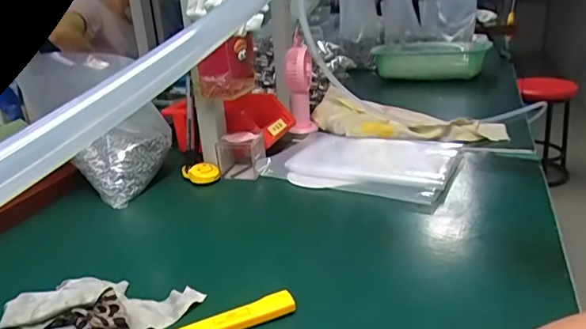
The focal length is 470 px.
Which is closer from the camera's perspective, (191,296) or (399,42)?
(191,296)

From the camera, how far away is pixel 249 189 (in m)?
0.677

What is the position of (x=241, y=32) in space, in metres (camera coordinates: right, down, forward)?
(-0.069, -0.180, 0.637)

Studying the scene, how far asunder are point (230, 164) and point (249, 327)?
372mm

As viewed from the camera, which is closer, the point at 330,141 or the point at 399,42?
the point at 330,141

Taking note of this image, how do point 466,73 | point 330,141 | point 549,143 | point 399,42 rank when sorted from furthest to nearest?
point 549,143 > point 399,42 > point 466,73 > point 330,141

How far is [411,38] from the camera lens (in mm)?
1611

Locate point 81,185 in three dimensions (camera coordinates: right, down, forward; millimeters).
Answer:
(-305, 30, 674)

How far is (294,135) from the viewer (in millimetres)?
879

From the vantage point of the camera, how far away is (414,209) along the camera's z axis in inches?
22.21

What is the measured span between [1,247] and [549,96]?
7.409ft

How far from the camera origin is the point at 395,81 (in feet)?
4.511

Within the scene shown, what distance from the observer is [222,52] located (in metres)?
0.608

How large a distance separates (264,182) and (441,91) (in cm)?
83.9

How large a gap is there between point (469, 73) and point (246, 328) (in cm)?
106.9

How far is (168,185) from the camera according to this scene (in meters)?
0.695

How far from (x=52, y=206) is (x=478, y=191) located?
0.576 meters

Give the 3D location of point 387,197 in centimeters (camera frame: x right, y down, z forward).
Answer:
(11.7, 4.1, 58.1)

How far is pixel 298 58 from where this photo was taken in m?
0.852

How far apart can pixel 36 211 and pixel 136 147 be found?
0.166 m

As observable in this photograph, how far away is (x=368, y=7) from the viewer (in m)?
1.807

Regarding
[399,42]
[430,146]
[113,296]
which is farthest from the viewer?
[399,42]
